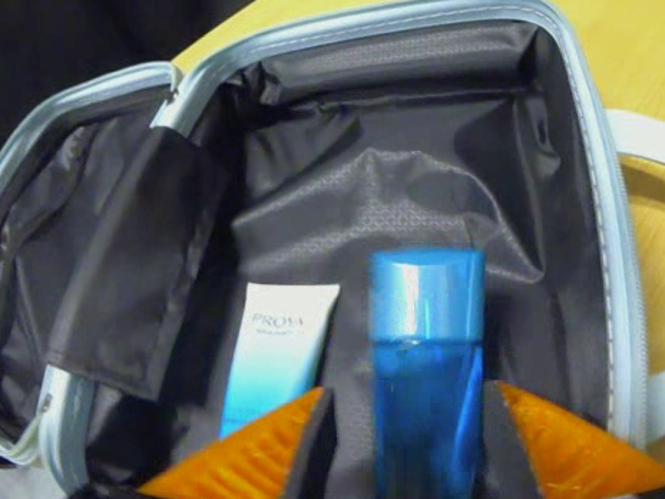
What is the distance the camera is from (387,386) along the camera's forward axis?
0.141 m

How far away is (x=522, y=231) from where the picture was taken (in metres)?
0.196

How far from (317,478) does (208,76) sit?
0.260 meters

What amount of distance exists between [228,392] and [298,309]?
6.0cm

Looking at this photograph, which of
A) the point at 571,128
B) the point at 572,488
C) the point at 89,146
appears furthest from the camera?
the point at 89,146

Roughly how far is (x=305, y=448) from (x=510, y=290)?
120 mm

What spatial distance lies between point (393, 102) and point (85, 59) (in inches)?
30.11

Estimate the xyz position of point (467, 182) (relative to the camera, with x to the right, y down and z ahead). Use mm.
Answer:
(67, -37, 219)

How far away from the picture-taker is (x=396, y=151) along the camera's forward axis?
250 mm

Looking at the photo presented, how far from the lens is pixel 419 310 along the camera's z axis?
0.138 meters

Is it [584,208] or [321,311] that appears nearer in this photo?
[584,208]

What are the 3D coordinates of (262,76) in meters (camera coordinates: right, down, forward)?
(-0.049, -0.125, 0.280)

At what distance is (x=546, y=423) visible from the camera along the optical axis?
0.352 feet

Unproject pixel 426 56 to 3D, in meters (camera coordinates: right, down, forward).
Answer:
(0.051, -0.125, 0.240)

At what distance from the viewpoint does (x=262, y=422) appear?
0.418 feet

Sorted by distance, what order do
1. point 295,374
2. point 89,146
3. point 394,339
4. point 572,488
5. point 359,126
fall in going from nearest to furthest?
point 572,488, point 394,339, point 295,374, point 359,126, point 89,146

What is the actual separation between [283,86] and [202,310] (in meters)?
0.166

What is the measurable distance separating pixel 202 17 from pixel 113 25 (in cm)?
20.4

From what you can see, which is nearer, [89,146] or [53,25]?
[89,146]

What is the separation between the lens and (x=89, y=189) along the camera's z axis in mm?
301

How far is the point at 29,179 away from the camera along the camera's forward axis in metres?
0.345

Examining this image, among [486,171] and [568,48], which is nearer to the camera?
[568,48]

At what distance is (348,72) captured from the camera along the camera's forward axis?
0.262m
